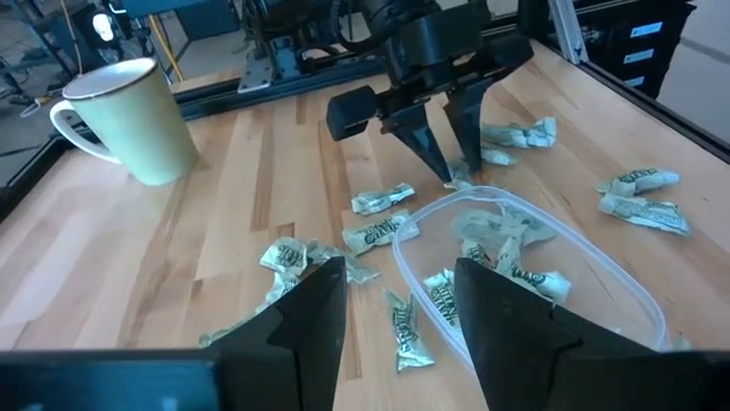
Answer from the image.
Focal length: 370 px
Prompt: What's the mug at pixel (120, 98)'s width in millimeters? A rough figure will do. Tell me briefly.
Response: About 121 millimetres.

